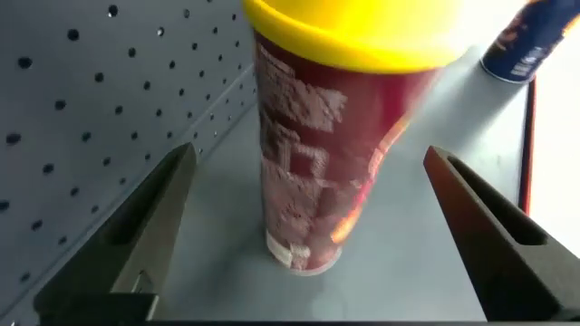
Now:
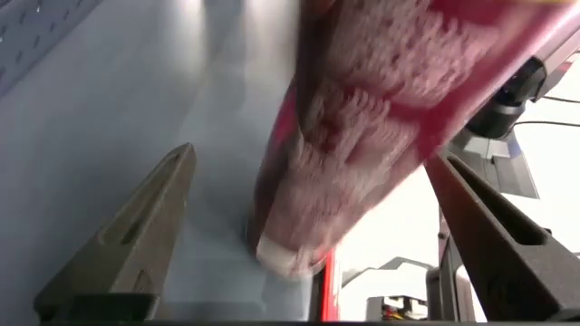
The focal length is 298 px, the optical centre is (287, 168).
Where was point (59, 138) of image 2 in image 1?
[249, 202]
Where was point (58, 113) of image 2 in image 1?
[249, 176]
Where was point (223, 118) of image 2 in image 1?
[396, 211]
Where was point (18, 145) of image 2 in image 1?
[219, 203]
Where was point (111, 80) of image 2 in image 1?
hidden
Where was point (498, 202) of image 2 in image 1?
on the gripper
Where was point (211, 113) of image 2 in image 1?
[384, 203]
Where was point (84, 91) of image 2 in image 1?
hidden
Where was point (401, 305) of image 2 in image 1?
out of view
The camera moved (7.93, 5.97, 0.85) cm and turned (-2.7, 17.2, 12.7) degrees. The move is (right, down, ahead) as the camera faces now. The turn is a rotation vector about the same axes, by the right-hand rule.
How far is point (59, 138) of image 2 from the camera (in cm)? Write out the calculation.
Match in image 1: (249, 202)
Lens distortion: small
With the camera's turn undone = (249, 202) rotated by (2.7, -17.2, -12.7) degrees = (161, 209)
Parallax in x = 161 − 59 = 102 px
Pixels from centre = 161 − 287 = -126 px
Depth = (focal length × move right − pixels from centre × move ahead) ÷ parallax = (298 × 7.93 − (-126) × 0.85) ÷ 102 = (2363.14 − (-107.1)) ÷ 102 = 2470.24 ÷ 102 = 24.2 cm
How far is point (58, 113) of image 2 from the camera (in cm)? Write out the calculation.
Match in image 1: (249, 176)
Lens distortion: small
With the camera's turn undone = (249, 176) rotated by (2.7, -17.2, -12.7) degrees = (154, 181)
Parallax in x = 154 − 58 = 96 px
Pixels from centre = 154 − 287 = -133 px
Depth = (focal length × move right − pixels from centre × move ahead) ÷ parallax = (298 × 7.93 − (-133) × 0.85) ÷ 96 = (2363.14 − (-113.05)) ÷ 96 = 2476.19 ÷ 96 = 25.8 cm
